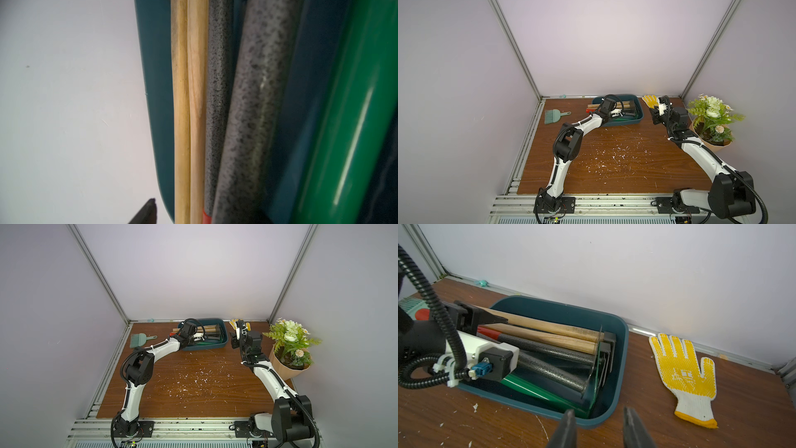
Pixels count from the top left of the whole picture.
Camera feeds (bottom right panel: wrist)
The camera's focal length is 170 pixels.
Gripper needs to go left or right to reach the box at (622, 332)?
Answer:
Right.
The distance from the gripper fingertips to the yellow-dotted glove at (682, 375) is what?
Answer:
Approx. 13.7 inches.
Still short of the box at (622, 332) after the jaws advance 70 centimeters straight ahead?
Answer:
No.
